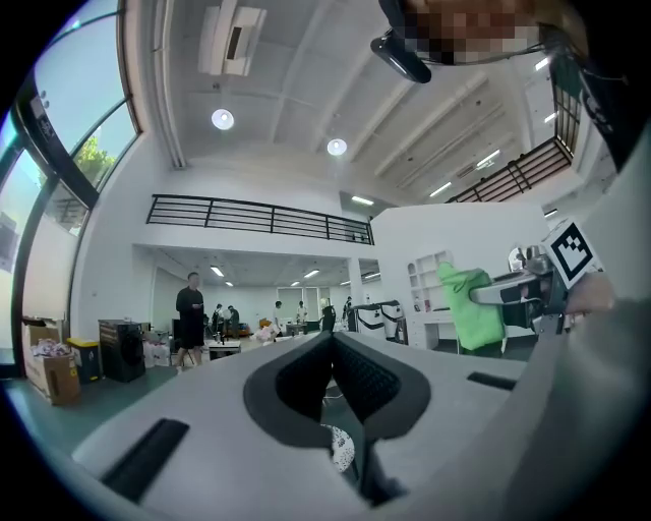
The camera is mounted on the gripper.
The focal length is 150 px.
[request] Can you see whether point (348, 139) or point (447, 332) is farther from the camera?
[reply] Point (348, 139)
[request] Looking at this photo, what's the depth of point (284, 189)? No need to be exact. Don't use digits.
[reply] Three hundred ninety-seven centimetres
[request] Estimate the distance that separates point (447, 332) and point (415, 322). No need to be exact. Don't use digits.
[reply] Eighty centimetres
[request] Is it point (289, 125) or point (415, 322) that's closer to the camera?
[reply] Point (415, 322)
